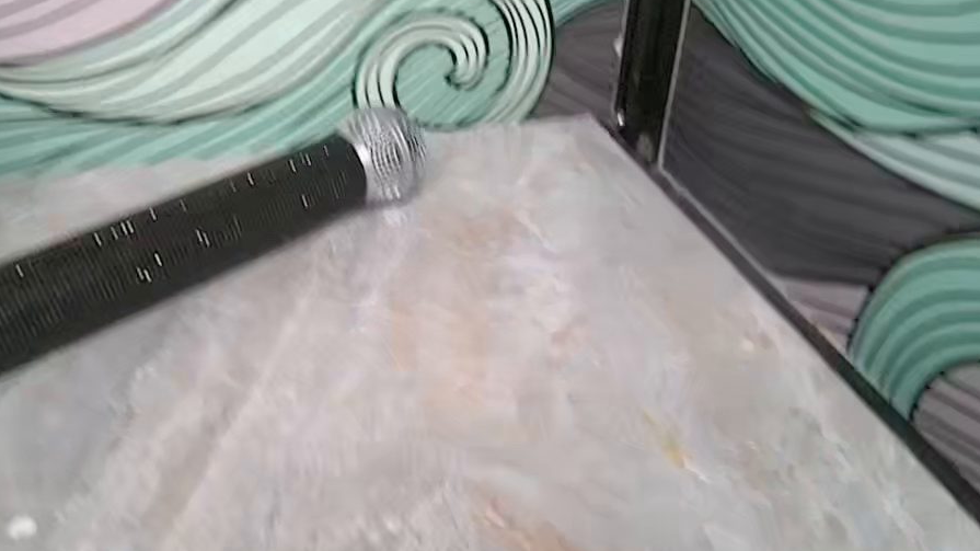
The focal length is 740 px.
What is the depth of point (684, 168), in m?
0.52
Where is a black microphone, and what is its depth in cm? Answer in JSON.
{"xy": [50, 296], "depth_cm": 29.6}
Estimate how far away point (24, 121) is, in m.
0.46
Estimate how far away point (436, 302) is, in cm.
33.5
